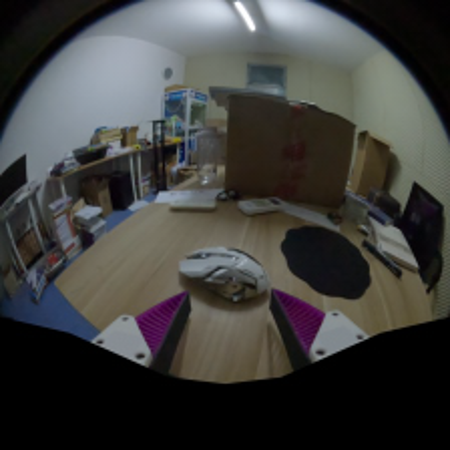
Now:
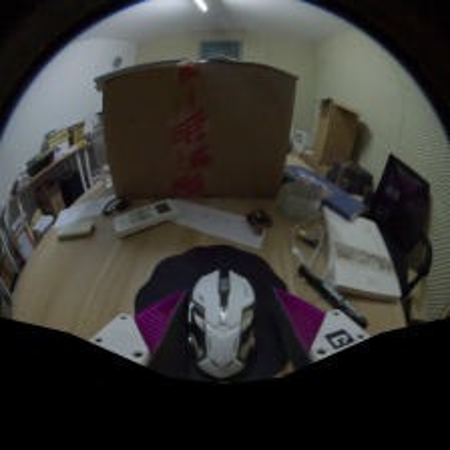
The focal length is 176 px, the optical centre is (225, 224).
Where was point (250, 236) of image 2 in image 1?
[332, 224]
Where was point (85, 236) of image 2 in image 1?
[208, 210]
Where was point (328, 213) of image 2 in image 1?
[372, 220]
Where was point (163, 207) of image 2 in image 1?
[275, 201]
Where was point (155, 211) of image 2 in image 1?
[271, 202]
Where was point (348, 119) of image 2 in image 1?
[381, 150]
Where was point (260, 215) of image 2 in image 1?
[335, 214]
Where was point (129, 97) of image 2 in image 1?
[253, 116]
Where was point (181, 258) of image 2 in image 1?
[300, 230]
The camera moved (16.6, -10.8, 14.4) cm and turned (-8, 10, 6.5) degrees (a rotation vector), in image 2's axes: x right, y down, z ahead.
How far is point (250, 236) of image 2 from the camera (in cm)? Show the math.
Match in image 1: (332, 224)
Lens distortion: too large to triangulate
Depth ≈ 30.8 cm
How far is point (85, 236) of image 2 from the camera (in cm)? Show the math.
Match in image 1: (208, 210)
Lens distortion: too large to triangulate
Depth ≈ 27.6 cm
